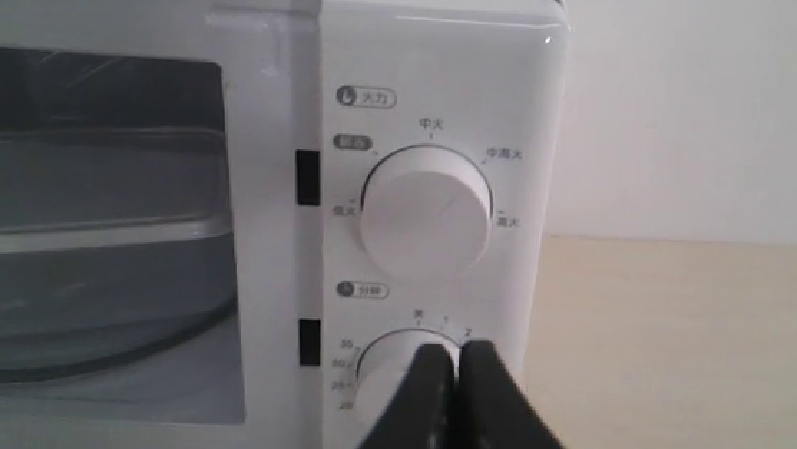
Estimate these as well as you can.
Prompt: Work out how far the round knob at pixel column 425, row 220 is from the camera's viewpoint. Give it in m.
Response: 0.232 m

Prompt: For a two-finger grasp, how wide is the round knob at pixel column 425, row 220? Give it in m.
Response: 0.043 m

